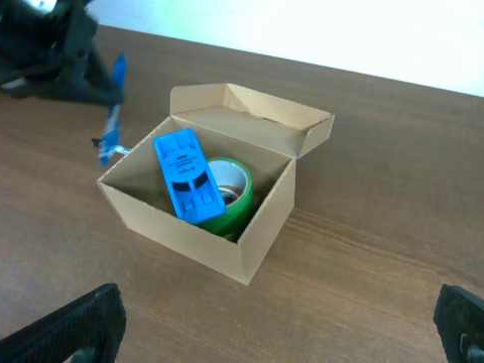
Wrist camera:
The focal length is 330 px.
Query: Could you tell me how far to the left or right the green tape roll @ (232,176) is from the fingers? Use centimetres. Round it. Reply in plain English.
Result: Measured left/right from the fingertips, the green tape roll @ (232,176) sits 7 centimetres to the left.
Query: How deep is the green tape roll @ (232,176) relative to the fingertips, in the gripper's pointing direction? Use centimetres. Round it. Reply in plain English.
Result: The forward distance from the fingertips along the approach axis to the green tape roll @ (232,176) is 32 centimetres.
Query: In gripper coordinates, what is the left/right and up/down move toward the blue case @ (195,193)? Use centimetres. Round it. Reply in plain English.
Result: The in-plane displacement from the gripper axis to the blue case @ (195,193) amounts to 10 centimetres to the left and 10 centimetres down.
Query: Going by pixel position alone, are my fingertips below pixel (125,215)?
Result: Yes.
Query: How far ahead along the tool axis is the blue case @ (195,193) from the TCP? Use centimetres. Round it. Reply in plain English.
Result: Along the gripper's pointing direction, the blue case @ (195,193) lies ahead of the fingertips by 26 centimetres.
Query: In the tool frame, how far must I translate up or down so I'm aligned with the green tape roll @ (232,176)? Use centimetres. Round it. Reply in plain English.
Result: The up/down offset of the green tape roll @ (232,176) from the tool axis, in the end effector's frame, is 10 centimetres down.
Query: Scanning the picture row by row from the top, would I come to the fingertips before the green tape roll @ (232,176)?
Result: No.
